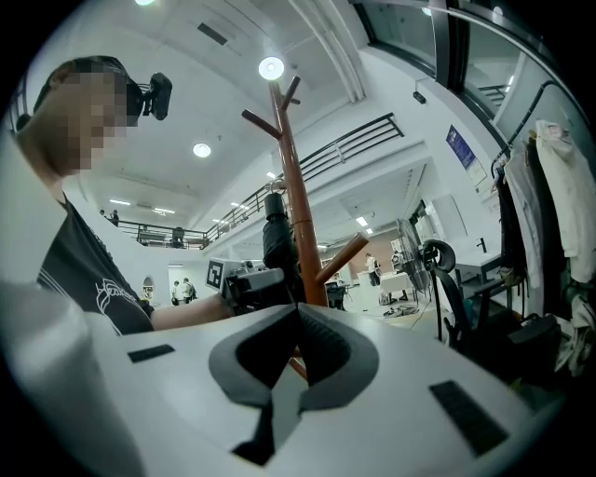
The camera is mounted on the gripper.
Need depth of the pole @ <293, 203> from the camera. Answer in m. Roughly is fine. about 0.2 m
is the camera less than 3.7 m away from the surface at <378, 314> yes
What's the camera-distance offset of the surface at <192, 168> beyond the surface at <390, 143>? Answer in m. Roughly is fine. about 2.4 m
